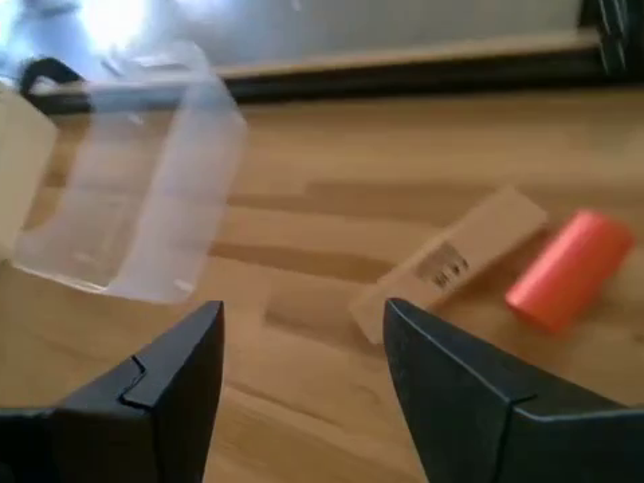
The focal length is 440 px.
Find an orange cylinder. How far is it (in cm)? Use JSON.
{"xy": [558, 286], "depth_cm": 21.5}
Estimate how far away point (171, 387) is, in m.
0.065
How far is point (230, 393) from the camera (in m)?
0.307
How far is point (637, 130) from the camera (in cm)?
24.2
